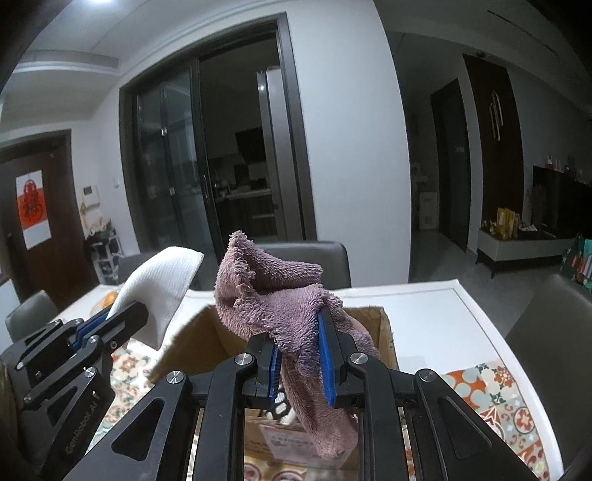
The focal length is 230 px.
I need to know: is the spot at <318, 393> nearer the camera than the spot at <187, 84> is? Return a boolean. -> True
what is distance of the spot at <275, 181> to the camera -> It's 1.53 m away.
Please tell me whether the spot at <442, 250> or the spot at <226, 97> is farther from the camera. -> It would be the spot at <226, 97>.
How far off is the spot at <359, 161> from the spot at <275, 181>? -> About 0.61 m.
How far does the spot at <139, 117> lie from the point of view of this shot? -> That's 1.33 m.
